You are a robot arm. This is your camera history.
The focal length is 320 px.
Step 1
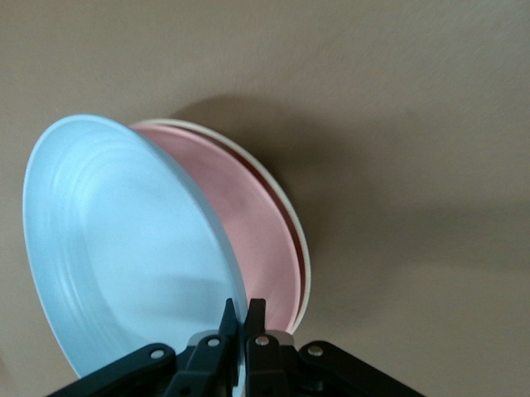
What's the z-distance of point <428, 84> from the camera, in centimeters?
17.0
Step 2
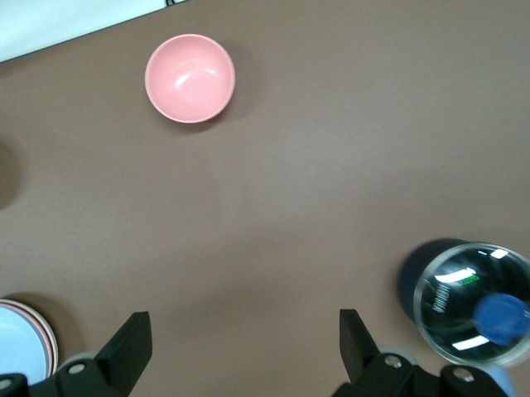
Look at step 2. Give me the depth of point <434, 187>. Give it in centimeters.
51.8
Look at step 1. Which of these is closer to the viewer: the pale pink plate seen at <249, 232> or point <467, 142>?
point <467, 142>
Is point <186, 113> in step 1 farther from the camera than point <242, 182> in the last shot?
no
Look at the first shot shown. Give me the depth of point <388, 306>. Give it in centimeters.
21.8
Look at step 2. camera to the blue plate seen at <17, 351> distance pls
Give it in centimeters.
52.8
